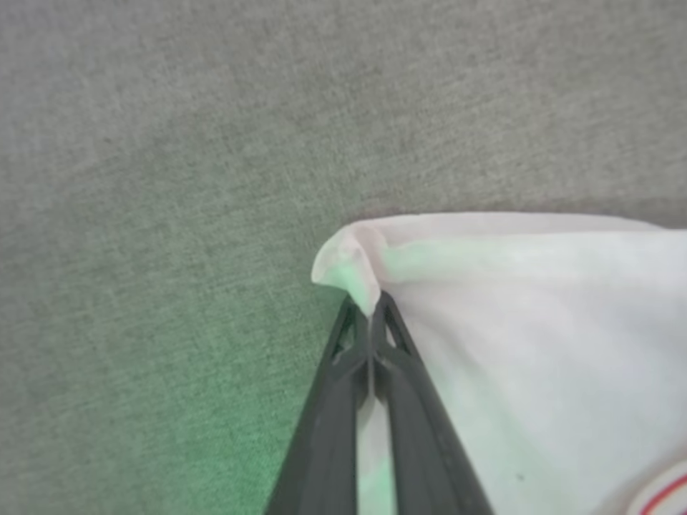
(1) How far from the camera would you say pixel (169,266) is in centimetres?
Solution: Looking through the camera, pixel (169,266) is about 11.7cm away.
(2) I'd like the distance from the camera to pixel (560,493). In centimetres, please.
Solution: In this image, the depth of pixel (560,493) is roughly 9.7cm.
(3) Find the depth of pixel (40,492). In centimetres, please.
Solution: Pixel (40,492) has a depth from the camera of 12.8cm.
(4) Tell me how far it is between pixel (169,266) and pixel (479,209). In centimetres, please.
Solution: The distance from pixel (169,266) to pixel (479,209) is 10.2cm.
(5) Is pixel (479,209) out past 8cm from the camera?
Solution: yes
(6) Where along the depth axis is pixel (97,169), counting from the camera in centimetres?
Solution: Relative to the camera, pixel (97,169) sits at a depth of 11.5cm.
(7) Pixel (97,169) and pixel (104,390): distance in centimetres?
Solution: Going straight from pixel (97,169) to pixel (104,390) covers 7.2cm.
